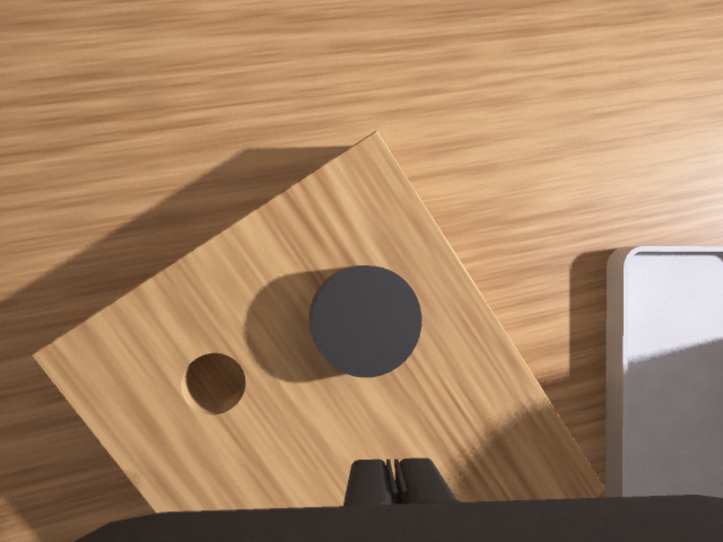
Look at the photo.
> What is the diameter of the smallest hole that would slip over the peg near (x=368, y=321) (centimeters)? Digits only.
4
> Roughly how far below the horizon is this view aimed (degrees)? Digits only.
79
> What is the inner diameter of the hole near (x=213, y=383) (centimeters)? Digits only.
2
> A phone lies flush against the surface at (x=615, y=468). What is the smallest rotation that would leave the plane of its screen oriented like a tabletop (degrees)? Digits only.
90
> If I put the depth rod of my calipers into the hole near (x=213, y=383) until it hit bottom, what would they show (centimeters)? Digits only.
2
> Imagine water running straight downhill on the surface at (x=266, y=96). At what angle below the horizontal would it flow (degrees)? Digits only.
0
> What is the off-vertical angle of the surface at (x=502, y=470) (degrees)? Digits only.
90
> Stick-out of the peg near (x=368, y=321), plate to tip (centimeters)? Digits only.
1
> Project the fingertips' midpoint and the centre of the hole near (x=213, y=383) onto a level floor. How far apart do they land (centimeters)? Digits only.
5
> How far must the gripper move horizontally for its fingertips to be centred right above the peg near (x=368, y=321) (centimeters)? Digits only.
4
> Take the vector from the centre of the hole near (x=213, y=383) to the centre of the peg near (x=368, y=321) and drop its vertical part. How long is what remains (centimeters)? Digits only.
5
